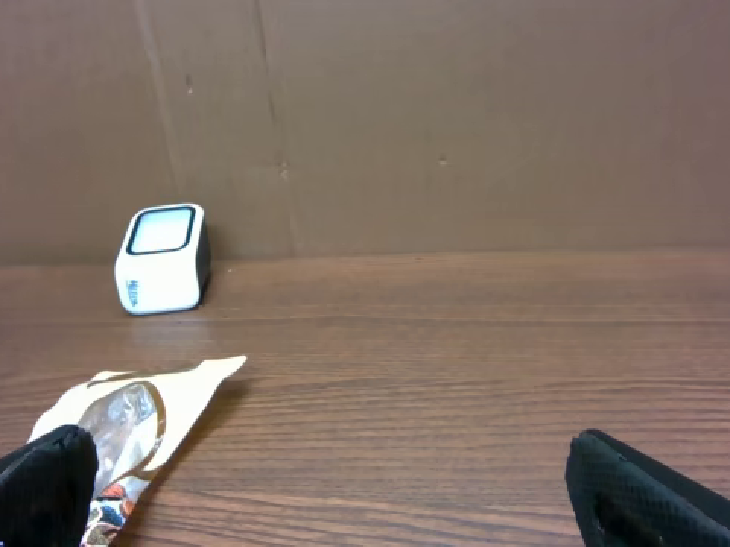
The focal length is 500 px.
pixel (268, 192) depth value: 612 mm
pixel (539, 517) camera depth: 285 mm
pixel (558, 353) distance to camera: 421 mm
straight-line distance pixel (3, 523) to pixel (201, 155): 584 mm
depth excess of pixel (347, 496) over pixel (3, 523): 238 mm
